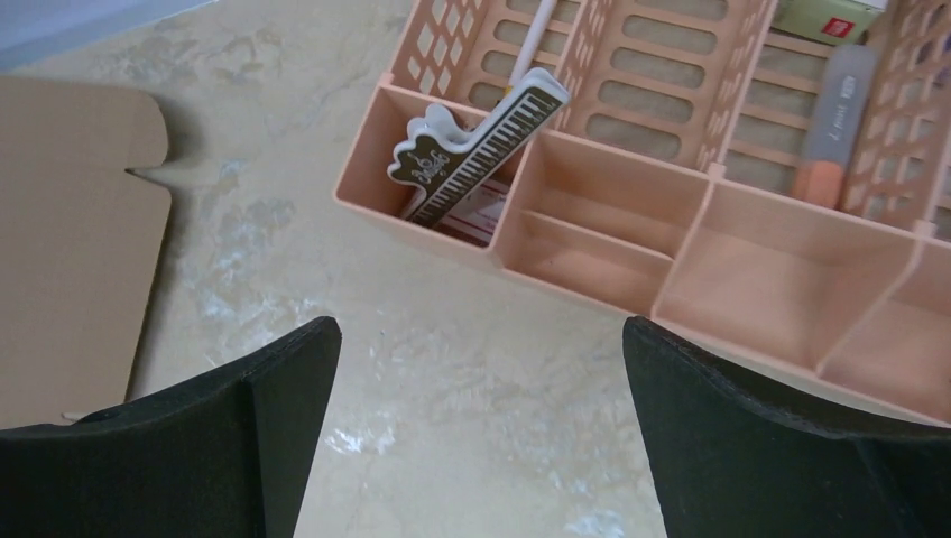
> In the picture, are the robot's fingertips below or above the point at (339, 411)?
above
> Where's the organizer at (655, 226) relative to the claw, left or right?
right
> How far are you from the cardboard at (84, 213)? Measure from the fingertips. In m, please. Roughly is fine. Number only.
0.37
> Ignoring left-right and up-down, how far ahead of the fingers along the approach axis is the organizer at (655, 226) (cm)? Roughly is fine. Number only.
11
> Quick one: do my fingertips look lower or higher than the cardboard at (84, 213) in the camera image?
lower
